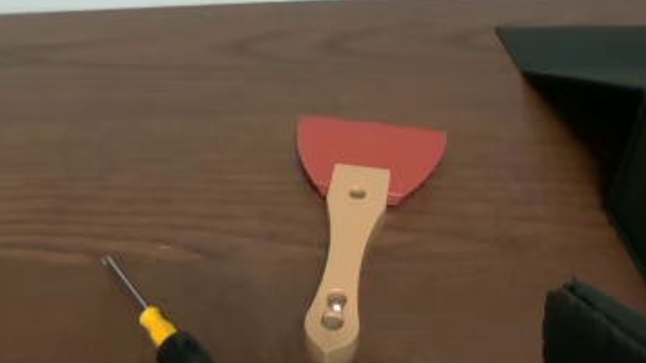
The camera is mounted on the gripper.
- my fingertips and the orange-bladed scraper near x=369, y=160: how far apart in metres? No need to be exact.
- approximately 0.28 m
